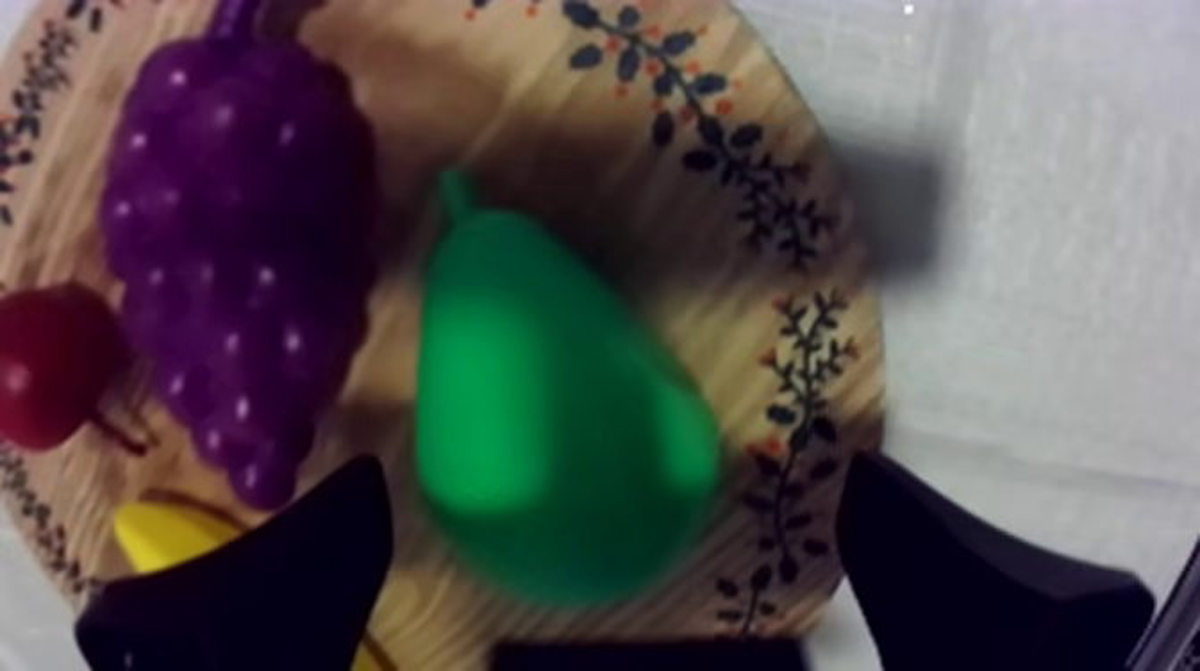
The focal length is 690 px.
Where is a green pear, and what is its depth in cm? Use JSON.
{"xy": [554, 430], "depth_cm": 12.2}
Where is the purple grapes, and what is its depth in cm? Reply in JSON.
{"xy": [240, 268], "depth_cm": 12.8}
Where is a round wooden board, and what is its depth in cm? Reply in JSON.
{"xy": [536, 107], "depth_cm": 15.9}
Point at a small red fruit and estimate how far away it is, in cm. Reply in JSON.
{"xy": [54, 364], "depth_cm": 15.6}
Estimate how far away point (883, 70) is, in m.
0.155
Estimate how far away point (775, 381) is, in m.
0.169
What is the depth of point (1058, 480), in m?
0.183
